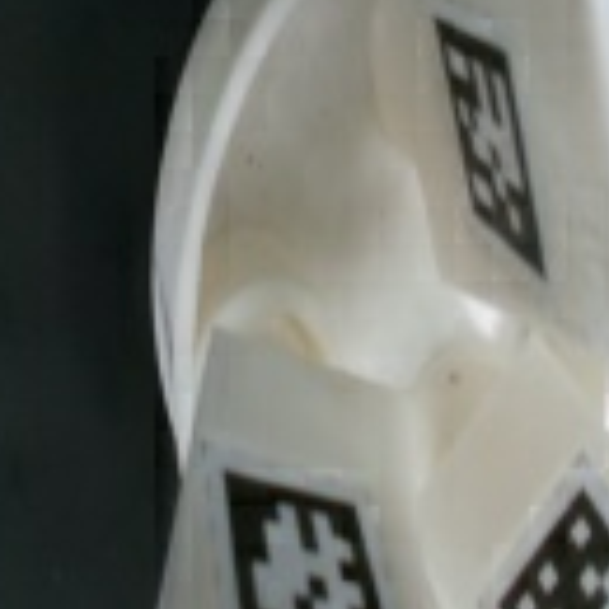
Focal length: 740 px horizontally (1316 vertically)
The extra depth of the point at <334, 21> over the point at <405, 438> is 3.2cm.
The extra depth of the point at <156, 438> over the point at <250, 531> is 7.4cm.
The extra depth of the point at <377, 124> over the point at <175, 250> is 2.4cm.
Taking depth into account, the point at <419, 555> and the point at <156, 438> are 8.1cm apart.
